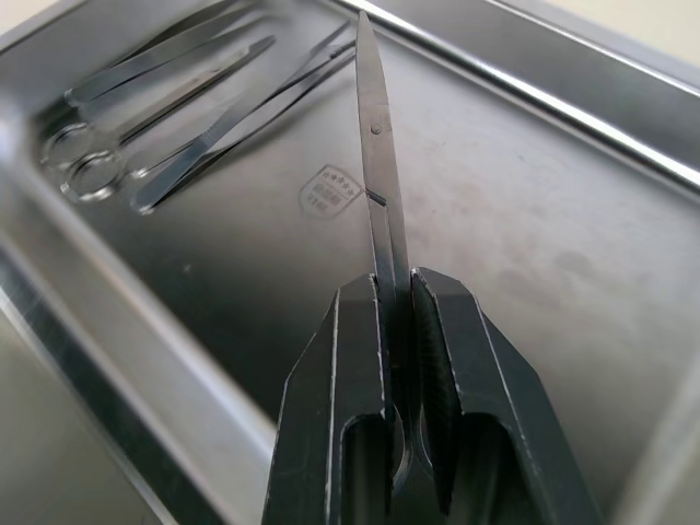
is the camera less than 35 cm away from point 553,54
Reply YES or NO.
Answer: YES
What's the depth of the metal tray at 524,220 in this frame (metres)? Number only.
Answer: 0.146
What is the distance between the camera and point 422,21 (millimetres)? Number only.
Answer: 186
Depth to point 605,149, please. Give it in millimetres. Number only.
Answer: 156
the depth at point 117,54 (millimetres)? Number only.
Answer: 183
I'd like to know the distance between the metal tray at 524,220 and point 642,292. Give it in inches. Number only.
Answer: 1.7
